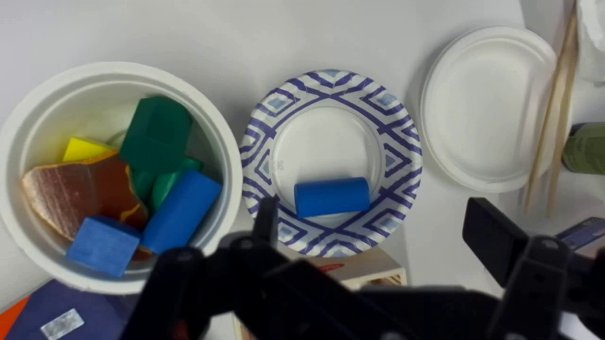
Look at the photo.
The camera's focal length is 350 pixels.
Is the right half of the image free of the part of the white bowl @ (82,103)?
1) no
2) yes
2

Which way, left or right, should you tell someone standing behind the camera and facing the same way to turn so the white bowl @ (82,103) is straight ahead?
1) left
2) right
1

